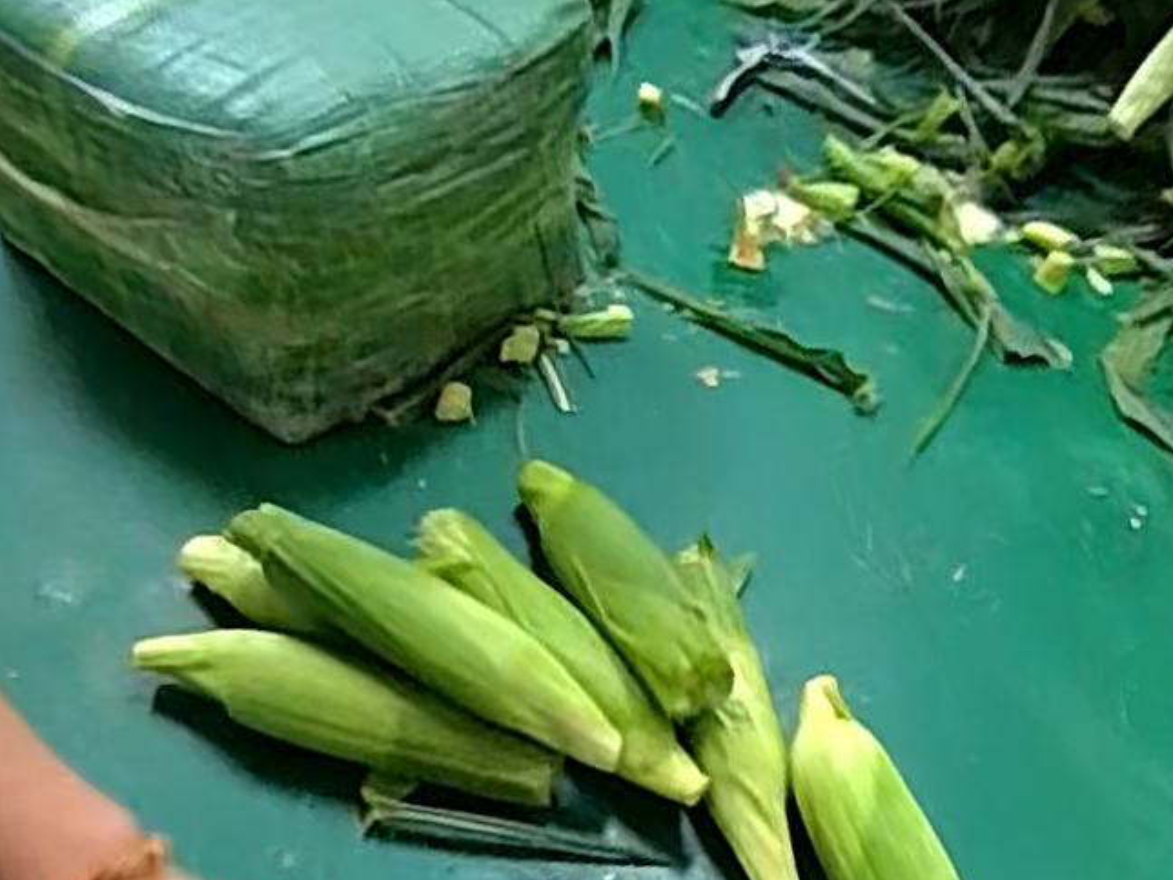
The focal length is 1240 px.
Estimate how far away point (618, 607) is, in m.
0.737
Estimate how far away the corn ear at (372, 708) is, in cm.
70.6
